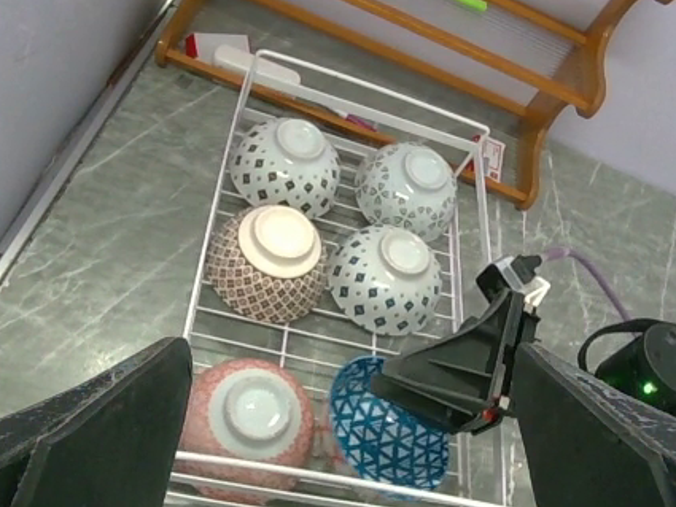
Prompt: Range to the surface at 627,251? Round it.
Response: 84 cm

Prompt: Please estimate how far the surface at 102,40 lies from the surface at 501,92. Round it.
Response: 53 cm

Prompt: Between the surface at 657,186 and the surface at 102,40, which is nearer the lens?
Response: the surface at 102,40

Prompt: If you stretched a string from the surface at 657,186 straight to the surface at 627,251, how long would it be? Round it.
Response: 17 cm

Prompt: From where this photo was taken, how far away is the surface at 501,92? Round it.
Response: 88 cm

